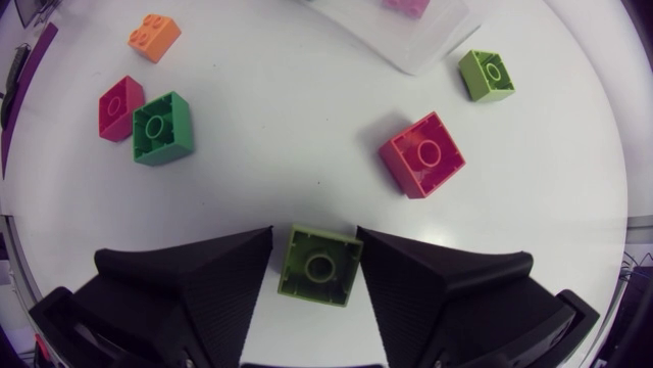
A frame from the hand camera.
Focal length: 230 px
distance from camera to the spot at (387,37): 131 millimeters.
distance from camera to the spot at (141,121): 105 millimeters.
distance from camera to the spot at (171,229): 114 millimeters.
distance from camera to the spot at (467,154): 124 millimeters.
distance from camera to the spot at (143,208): 115 millimeters.
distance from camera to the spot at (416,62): 131 millimeters.
